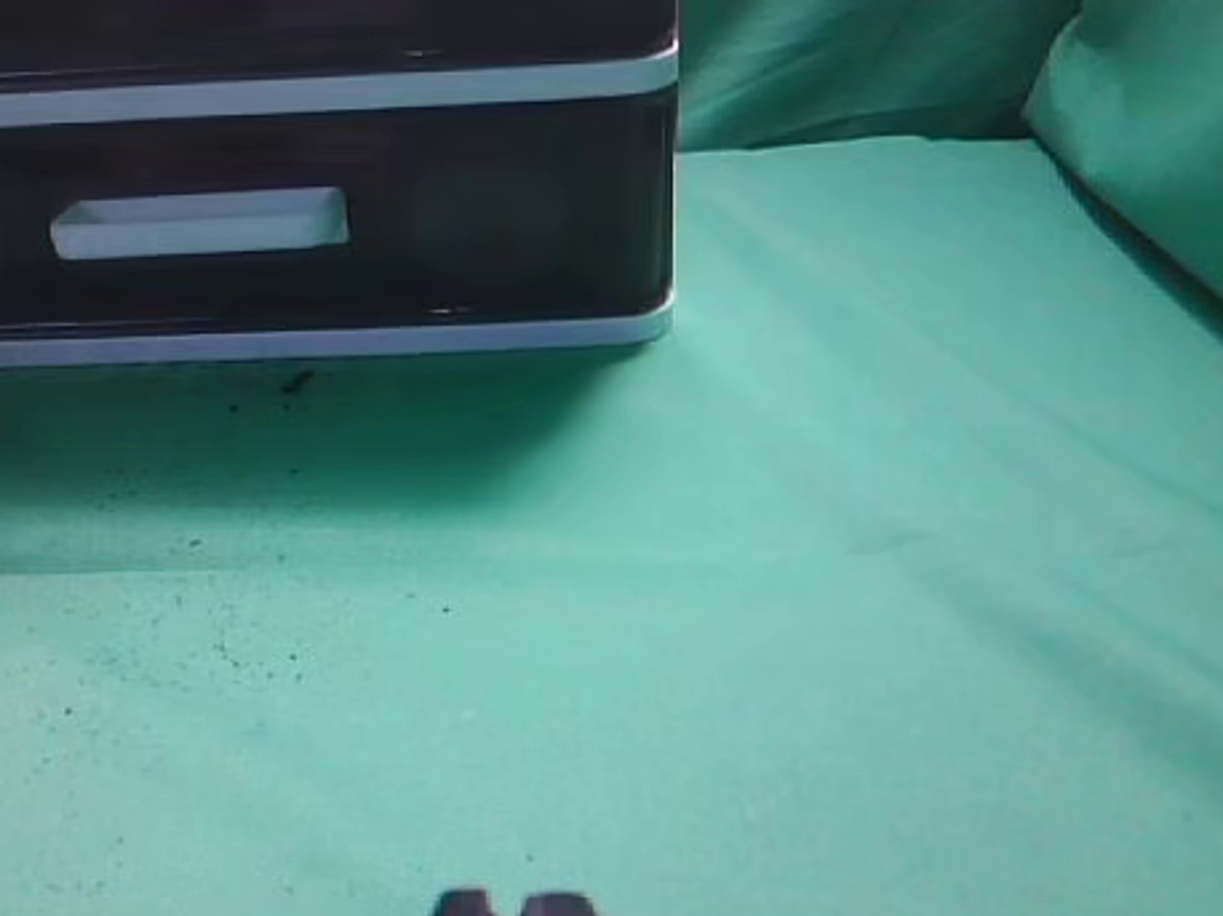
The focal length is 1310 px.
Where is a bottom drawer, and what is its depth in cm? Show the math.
Position in the image: (516, 225)
Endpoints: (232, 121), (245, 353)
Size in pixels = √((245 - 232)² + (353 - 121)²) = 232 px
Physical size ≈ 8.5 cm
Distance = focal length · physical size / size in pixels = 1310 · 8.5 / 232 = 48.0 cm
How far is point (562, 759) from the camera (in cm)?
32.1
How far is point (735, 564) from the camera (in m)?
0.377
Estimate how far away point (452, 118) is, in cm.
44.5
